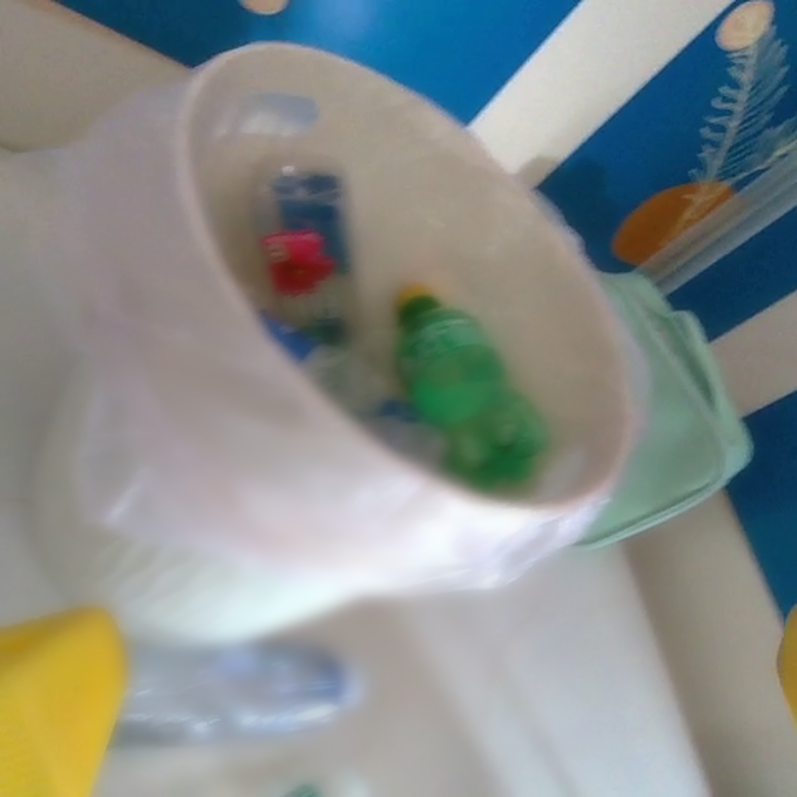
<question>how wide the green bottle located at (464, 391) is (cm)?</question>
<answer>about 5.9 cm</answer>
